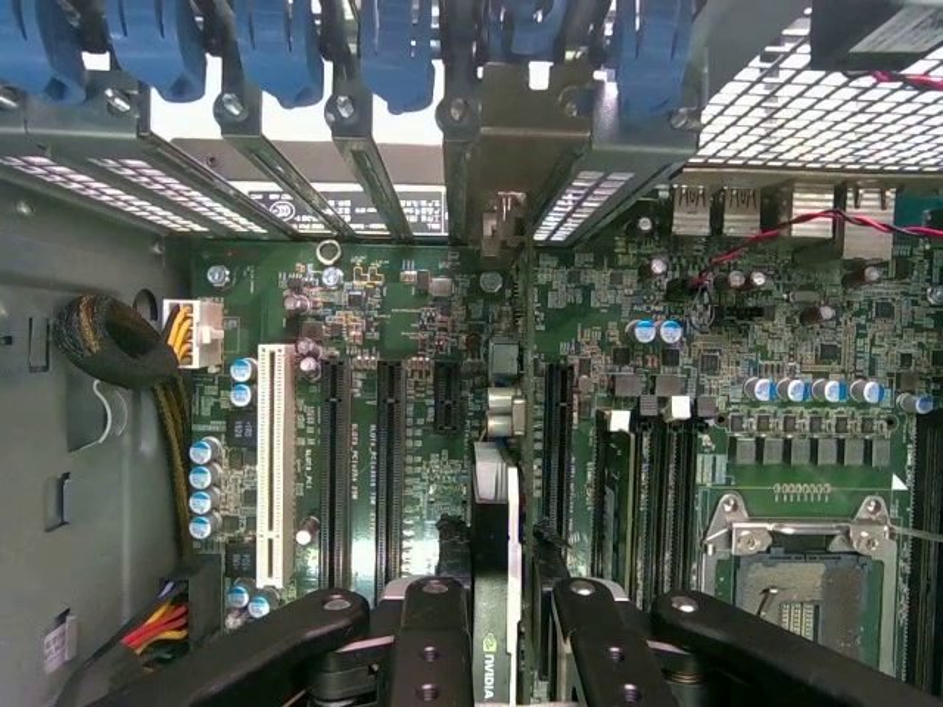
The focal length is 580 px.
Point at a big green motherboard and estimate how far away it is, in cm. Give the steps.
Location: (709, 435)
Opposite edges: (212, 371), (928, 457)
Size in the image = √((928 − 212)² + (457 − 371)²) = 721 px
Physical size ≈ 27.3 cm
Distance = focal length × physical size ÷ size in the image = 580 × 27.3 ÷ 721 = 22.0 cm
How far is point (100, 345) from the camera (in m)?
0.151
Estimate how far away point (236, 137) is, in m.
0.108
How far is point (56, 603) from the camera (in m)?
0.156
